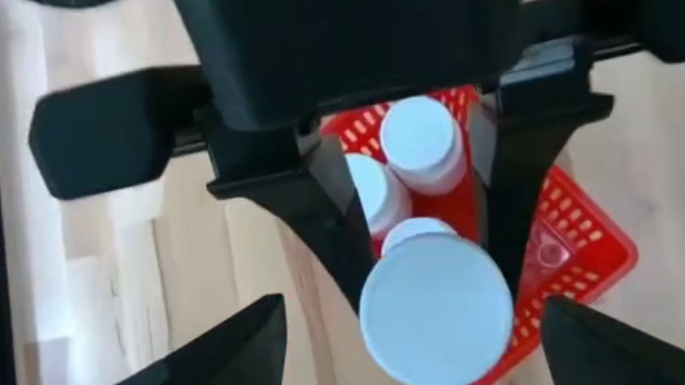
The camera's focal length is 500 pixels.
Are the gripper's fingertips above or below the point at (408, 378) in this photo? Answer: above
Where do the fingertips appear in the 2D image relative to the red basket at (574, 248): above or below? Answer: below
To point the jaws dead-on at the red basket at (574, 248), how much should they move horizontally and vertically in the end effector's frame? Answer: 9.7 centimeters right; 4.4 centimeters down
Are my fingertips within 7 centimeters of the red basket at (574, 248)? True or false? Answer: false
